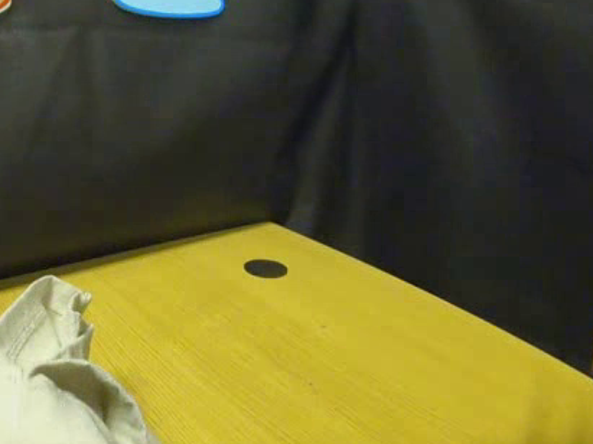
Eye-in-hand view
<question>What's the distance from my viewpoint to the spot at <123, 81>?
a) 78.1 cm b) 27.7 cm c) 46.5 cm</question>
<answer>c</answer>
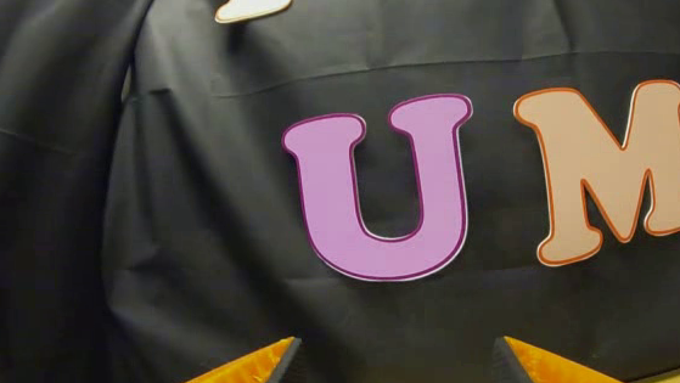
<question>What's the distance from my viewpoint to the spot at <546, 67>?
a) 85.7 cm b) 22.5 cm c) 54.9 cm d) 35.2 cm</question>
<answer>c</answer>
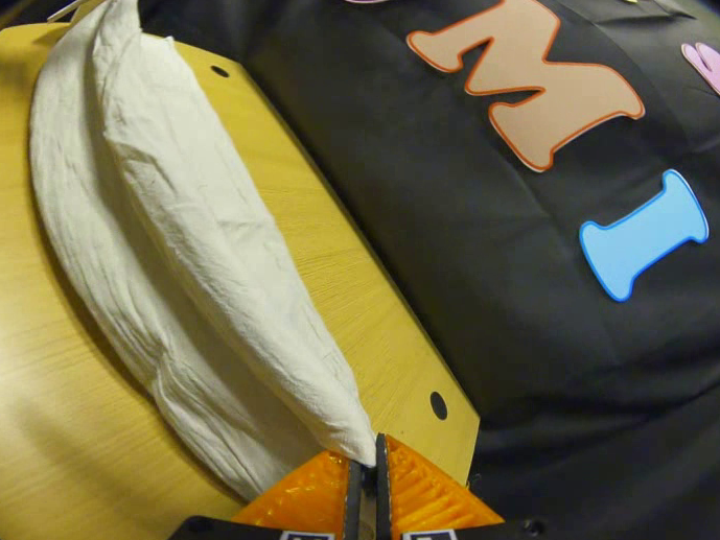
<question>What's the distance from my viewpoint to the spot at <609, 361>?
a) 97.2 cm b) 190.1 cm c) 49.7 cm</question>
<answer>c</answer>
